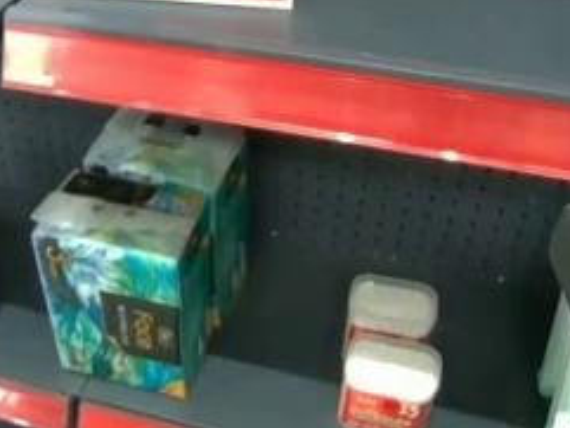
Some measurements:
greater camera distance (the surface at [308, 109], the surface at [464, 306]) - the surface at [464, 306]
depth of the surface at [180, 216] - 64.2 centimeters
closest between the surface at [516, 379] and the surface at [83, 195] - the surface at [83, 195]
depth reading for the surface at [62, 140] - 86.2 centimeters
